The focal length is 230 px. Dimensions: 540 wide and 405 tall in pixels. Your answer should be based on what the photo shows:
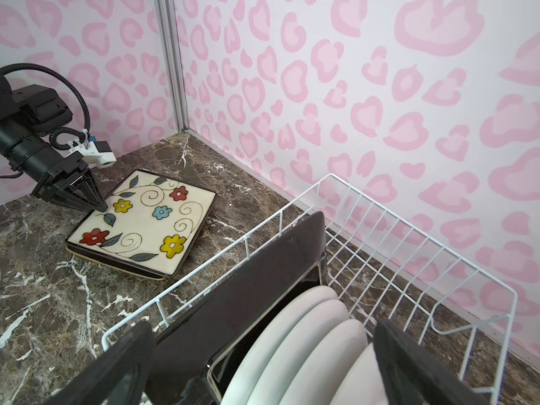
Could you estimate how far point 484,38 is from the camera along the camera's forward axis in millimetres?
293

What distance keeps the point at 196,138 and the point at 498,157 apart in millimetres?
687

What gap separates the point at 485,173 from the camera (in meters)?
0.351

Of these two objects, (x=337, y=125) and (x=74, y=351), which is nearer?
(x=74, y=351)

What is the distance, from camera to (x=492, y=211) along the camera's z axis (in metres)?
0.366

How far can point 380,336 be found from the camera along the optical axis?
0.298ft

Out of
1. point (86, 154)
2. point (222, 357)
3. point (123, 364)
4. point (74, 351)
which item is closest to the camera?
point (123, 364)

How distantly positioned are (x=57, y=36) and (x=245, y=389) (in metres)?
0.694

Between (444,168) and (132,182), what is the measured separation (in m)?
0.612

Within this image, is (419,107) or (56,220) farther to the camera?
(56,220)

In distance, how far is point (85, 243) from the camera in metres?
0.390

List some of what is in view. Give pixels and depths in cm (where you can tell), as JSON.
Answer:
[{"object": "white wire dish rack", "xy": [396, 225]}, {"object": "dark-backed square plate", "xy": [256, 274], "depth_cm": 19.8}]

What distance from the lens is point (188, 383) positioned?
0.161 meters

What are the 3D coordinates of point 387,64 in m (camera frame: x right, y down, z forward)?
(0.184, -0.202, 0.364)

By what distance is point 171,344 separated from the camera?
0.154 metres

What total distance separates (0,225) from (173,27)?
581 millimetres

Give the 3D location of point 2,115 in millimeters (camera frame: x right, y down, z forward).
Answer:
(-396, -120, 320)

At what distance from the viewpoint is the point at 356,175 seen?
0.480 metres
